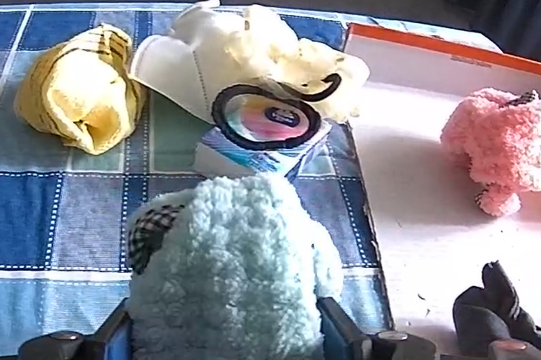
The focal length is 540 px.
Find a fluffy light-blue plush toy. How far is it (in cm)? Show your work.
Position in the image: (231, 295)
Edge pixels: (131, 322), (319, 312)
Apparent size = √((319 - 131)² + (322 - 312)²) = 188 px
True size ≈ 4.4 cm
Distance = focal length × true size / apparent size = 540 × 4.4 / 188 = 12.6 cm
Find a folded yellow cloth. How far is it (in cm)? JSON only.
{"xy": [83, 101], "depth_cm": 29.6}
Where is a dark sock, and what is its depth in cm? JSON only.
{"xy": [501, 317], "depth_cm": 23.1}
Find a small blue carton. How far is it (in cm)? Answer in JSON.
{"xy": [266, 159], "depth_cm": 30.0}
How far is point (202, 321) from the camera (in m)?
0.12
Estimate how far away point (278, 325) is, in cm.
11.6
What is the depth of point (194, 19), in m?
0.35
